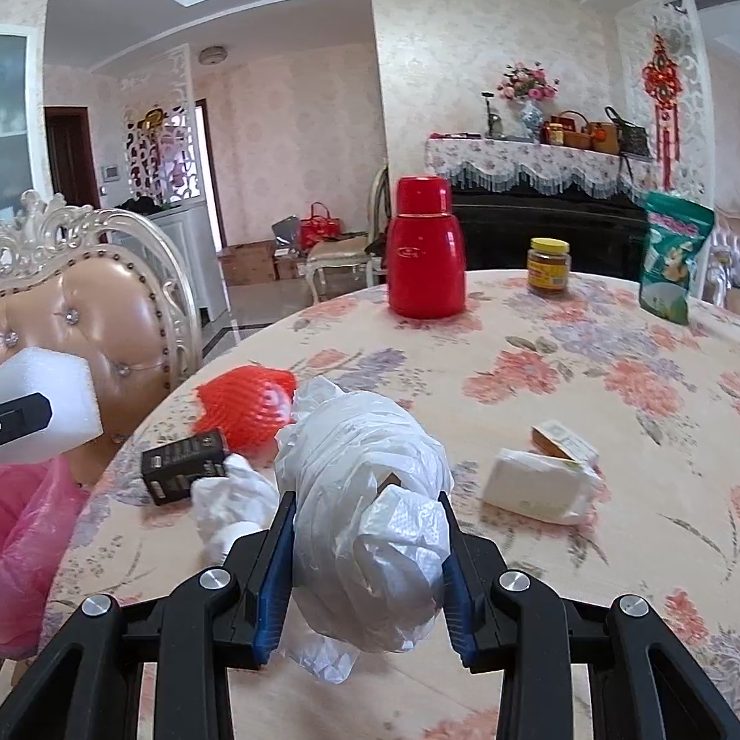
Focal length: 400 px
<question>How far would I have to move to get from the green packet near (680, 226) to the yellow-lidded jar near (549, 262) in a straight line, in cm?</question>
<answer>29.4 cm.</answer>
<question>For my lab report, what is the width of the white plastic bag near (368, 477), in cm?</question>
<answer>3.8 cm.</answer>
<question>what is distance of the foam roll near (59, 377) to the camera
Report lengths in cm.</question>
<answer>18.0 cm.</answer>
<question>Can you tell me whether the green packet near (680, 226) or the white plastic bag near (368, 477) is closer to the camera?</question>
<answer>The white plastic bag.</answer>
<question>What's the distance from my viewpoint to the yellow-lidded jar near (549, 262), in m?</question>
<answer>0.686 m.</answer>
